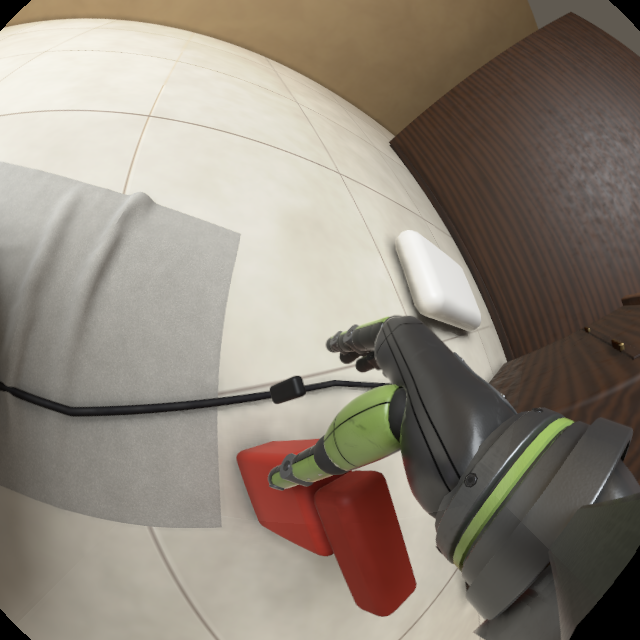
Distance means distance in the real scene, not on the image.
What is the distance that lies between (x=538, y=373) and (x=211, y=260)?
0.876 meters

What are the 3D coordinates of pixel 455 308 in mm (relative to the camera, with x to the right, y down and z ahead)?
(375, -32, 652)

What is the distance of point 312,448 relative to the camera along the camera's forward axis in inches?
4.86

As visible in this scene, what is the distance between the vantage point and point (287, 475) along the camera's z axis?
127 millimetres

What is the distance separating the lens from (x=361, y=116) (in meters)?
1.727

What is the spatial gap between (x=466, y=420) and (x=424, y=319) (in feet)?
2.164

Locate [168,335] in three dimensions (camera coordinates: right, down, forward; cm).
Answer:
(-17.7, 1.8, 26.8)

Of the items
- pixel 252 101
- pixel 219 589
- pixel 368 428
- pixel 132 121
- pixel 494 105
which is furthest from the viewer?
pixel 494 105

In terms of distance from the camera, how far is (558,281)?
993 mm

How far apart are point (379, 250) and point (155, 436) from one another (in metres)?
0.648

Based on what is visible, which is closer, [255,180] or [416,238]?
[255,180]

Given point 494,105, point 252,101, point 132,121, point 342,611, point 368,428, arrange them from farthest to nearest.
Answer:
point 494,105 → point 252,101 → point 132,121 → point 342,611 → point 368,428

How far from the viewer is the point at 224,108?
0.545 meters

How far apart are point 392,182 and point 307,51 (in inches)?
58.92

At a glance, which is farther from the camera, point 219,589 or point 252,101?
point 252,101

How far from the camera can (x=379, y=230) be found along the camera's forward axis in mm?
736

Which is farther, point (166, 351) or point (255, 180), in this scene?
point (255, 180)

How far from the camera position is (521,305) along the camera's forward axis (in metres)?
1.179

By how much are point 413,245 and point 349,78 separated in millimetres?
2105

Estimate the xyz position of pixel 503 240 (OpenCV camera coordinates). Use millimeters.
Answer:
(1093, -473, 1229)

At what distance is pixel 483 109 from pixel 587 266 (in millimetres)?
1246

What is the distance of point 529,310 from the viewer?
44.95 inches

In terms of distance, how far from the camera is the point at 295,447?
20.3cm
